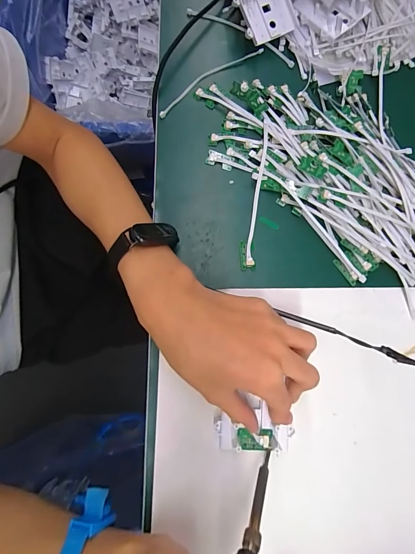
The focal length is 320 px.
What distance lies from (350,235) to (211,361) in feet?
0.62

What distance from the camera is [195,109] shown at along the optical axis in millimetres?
343

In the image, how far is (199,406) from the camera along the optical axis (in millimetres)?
329

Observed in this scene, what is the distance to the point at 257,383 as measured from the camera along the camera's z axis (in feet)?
0.83

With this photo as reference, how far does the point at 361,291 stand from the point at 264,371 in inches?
6.04

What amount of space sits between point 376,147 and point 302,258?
0.479 feet

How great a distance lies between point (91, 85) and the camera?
0.68 metres

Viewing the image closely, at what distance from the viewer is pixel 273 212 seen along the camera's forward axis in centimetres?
33.8

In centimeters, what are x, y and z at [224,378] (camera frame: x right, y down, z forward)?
(1.5, 6.6, 25.8)

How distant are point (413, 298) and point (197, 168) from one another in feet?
0.86

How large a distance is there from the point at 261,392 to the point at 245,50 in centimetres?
36.4

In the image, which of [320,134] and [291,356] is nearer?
[291,356]

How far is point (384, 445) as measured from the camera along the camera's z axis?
0.34 m

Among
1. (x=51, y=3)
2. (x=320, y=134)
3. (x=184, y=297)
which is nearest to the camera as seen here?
(x=184, y=297)

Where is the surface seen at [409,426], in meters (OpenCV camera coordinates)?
(0.199, 0.135, 0.345)

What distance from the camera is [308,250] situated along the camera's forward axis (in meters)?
0.34

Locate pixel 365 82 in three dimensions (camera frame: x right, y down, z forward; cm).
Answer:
(19.4, -23.8, 33.2)

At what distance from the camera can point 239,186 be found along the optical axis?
340 millimetres

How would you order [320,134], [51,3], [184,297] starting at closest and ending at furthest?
[184,297], [320,134], [51,3]

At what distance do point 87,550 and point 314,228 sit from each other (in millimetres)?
323

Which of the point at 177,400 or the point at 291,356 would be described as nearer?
the point at 291,356

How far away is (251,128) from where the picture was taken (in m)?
0.33
